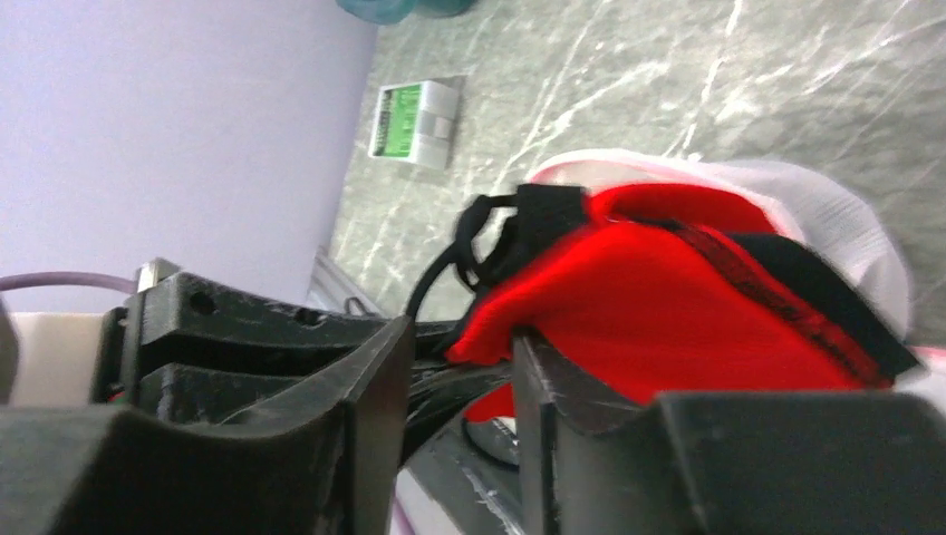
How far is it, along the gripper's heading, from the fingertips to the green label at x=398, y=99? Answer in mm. Approx. 391 mm
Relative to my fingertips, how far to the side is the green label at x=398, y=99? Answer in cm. Left by 8.6 cm
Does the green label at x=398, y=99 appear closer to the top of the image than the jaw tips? Yes
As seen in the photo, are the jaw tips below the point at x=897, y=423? No
